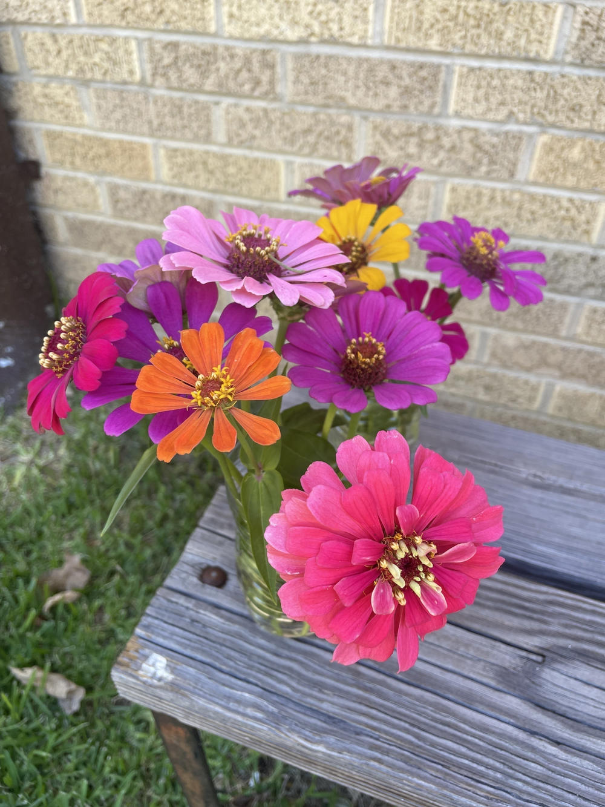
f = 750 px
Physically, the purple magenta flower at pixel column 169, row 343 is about eighty-eight millimetres in length.
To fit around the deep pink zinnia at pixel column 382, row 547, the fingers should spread eighty-six millimetres.
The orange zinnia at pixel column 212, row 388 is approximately seventy millimetres in width.
